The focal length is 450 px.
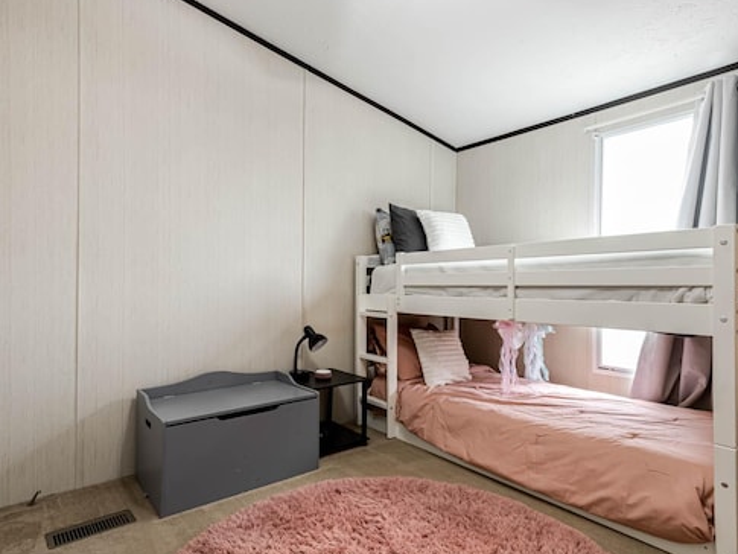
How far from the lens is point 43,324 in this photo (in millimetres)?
1994

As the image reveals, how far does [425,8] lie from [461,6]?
0.60ft

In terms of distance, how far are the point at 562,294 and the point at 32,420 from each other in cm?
245

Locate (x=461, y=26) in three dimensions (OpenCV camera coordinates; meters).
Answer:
(0.49, -1.34, 2.43)

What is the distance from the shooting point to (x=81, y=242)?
6.86 ft

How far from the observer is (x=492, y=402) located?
2417mm

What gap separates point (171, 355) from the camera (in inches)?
93.1

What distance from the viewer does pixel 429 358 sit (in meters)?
2.87

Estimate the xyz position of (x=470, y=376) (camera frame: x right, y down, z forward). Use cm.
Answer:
(66, 65, 297)

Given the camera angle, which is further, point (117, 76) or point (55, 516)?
point (117, 76)

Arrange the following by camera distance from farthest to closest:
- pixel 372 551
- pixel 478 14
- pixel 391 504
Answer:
pixel 478 14 > pixel 391 504 > pixel 372 551

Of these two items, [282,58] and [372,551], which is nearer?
[372,551]

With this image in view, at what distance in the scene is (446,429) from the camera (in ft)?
8.05

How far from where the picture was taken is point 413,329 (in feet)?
9.96

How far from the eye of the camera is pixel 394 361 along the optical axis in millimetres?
2833

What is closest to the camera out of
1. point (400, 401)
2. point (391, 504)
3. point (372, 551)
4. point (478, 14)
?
point (372, 551)

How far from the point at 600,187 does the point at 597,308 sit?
1374 millimetres

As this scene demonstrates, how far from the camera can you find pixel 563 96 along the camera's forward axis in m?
2.87

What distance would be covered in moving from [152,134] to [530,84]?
2.22 meters

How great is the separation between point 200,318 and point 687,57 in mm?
2911

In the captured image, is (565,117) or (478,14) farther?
(565,117)

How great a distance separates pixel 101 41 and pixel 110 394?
1.74 metres

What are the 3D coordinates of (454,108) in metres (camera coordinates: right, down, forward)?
(0.60, -1.19, 3.21)
